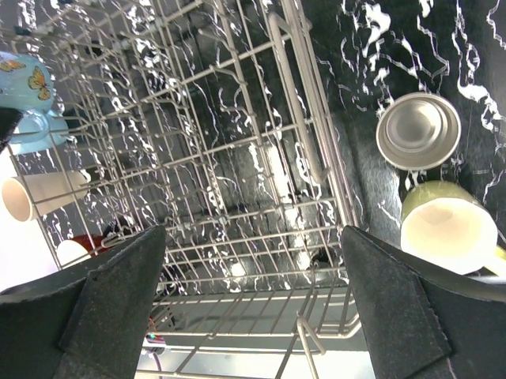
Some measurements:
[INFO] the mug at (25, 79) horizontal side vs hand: left
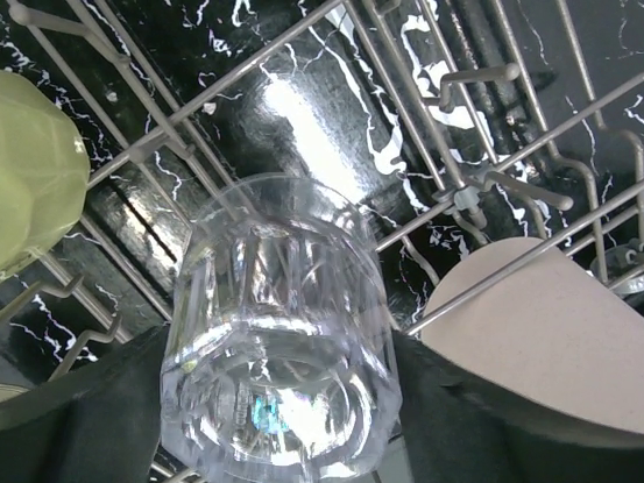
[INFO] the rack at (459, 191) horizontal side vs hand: right
